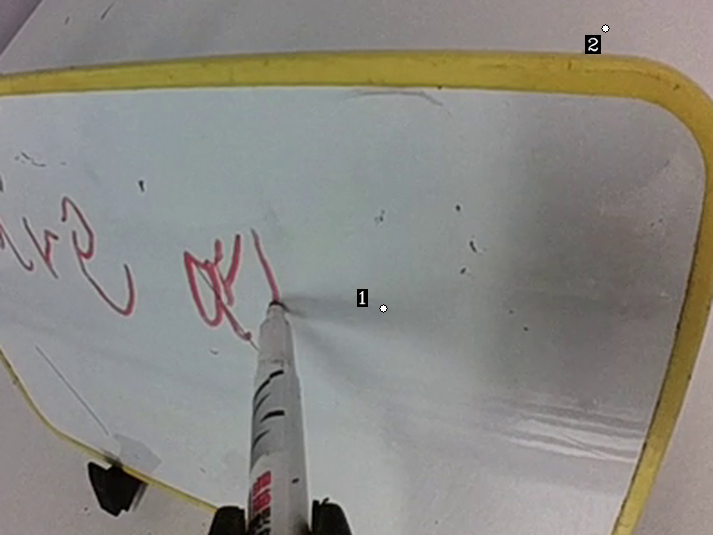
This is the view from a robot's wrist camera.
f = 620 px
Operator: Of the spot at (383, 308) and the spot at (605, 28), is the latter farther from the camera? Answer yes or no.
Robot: yes
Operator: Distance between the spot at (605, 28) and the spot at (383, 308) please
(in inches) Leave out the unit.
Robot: 12.4
